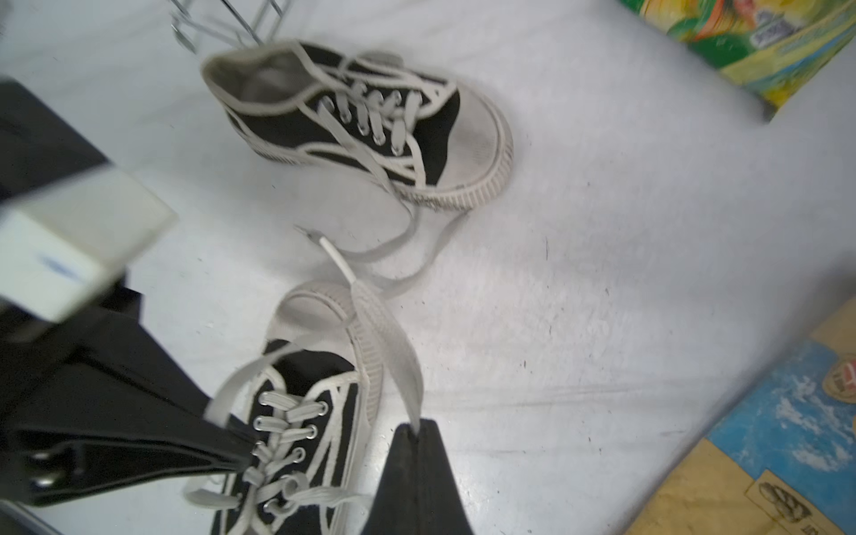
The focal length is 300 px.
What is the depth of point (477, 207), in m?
0.252
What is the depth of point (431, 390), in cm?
24.3
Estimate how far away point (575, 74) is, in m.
0.251
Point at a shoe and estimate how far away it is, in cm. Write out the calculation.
Position in the image: (316, 106)
Edge pixels: (202, 66), (511, 162)
Size in the image = sqrt((511 - 202)^2 + (162 - 66)^2) = 324 px
Actual size: about 23.0 cm
Depth = focal length * actual size / size in the image = 300 * 23.0 / 324 = 21.3 cm
